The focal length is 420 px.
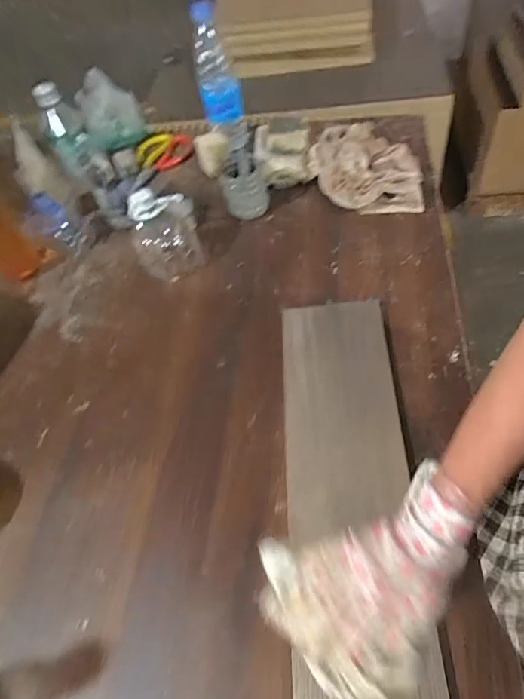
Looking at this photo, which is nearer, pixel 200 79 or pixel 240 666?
pixel 240 666

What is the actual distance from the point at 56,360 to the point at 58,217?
262 millimetres

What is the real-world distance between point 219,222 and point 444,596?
0.65 meters

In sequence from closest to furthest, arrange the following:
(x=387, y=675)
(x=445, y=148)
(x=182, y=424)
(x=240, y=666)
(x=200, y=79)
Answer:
(x=387, y=675) → (x=240, y=666) → (x=182, y=424) → (x=200, y=79) → (x=445, y=148)

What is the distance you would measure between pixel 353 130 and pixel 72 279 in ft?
1.76

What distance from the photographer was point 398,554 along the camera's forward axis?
1.121 feet

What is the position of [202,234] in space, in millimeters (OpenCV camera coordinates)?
(-87, -180, 757)

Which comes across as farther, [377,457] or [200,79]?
[200,79]

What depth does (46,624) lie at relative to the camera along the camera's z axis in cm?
43.7

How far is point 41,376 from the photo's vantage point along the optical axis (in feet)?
2.08

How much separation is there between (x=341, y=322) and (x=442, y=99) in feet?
3.85

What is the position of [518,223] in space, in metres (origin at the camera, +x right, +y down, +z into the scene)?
(1.014, -0.478, 1.578)

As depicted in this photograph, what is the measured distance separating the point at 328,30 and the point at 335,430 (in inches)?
56.11

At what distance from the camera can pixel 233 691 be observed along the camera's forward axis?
37.1cm

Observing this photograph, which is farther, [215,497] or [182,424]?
[182,424]

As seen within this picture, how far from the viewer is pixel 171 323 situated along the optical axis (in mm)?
646

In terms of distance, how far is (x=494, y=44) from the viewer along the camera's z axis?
153.2 centimetres

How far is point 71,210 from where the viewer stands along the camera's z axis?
31.51 inches

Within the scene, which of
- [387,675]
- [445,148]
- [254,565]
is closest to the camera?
[387,675]

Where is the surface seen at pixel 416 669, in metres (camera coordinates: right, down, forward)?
(0.135, 0.281, 0.318)

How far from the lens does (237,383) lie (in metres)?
0.57

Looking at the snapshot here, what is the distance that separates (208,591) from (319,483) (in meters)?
0.16

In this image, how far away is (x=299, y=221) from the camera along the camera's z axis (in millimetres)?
732
